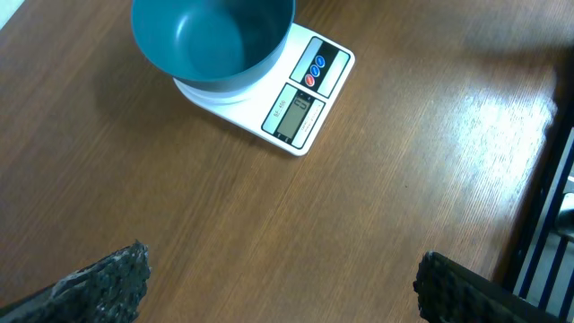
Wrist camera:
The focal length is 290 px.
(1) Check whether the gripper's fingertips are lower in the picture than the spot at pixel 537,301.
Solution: No.
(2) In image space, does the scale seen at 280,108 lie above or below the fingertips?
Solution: Above.
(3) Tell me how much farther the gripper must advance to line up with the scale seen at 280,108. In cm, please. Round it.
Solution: Roughly 28 cm.
